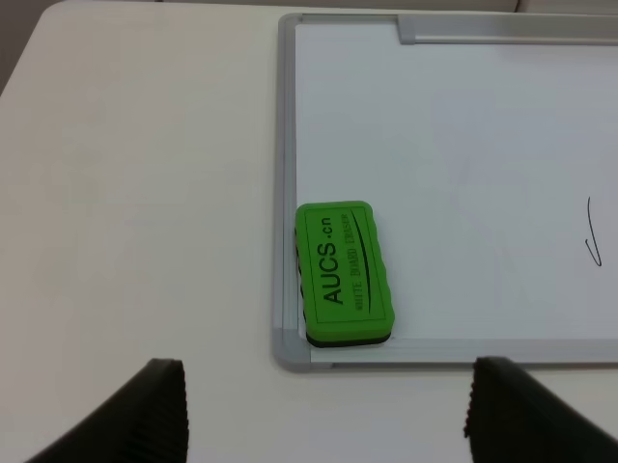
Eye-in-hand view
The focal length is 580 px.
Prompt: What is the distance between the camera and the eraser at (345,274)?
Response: 41.3 centimeters

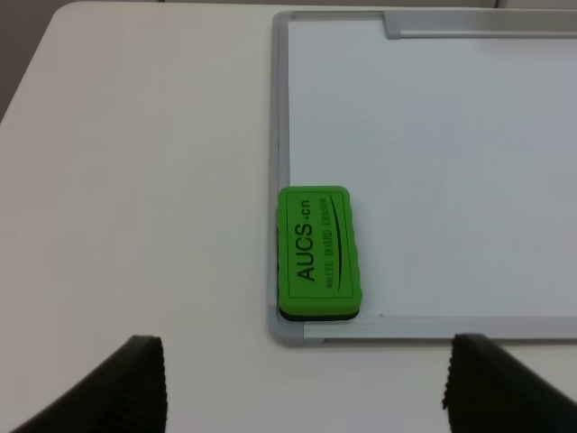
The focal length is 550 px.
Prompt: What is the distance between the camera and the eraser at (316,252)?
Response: 41.4 centimeters

